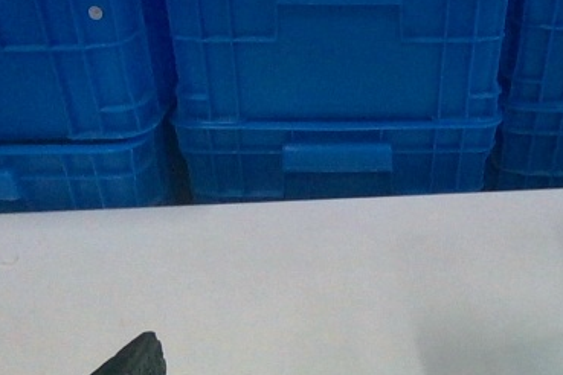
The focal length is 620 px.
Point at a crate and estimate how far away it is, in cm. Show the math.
Position in the image: (377, 25)
Edge pixels: (170, 9), (505, 9)
Size in pixels = 505 - 170 = 335 px
Real size ≈ 28.6 cm
Distance = focal length * real size / size in pixels = 620 * 28.6 / 335 = 52.9 cm
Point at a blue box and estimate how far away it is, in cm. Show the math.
Position in the image: (255, 162)
Edge pixels: (187, 162), (486, 159)
Size in pixels = sqrt((486 - 187)^2 + (162 - 159)^2) = 299 px
Real size ≈ 28.9 cm
Distance = focal length * real size / size in pixels = 620 * 28.9 / 299 = 59.9 cm
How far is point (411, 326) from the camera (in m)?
0.415
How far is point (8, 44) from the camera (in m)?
0.482
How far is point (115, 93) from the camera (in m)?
0.509
